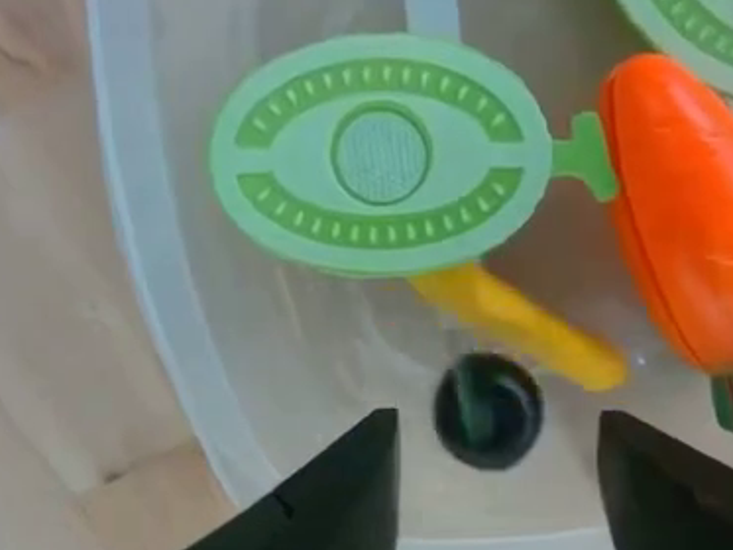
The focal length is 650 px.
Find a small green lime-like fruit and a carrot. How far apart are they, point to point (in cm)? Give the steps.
Small green lime-like fruit: at (382, 150), depth ≈ 13.2 cm
Carrot: at (718, 234), depth ≈ 13.0 cm
Gap across the image ≈ 7.0 cm
Depth gap = 13.2 − 13.0 = 0.2 cm
Total distance = √(gap across the image² + depth gap²) = √(7.0² + 0.2²) = 7.0 cm
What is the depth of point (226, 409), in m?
0.18
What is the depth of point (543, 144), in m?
0.13
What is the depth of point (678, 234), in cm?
13.3
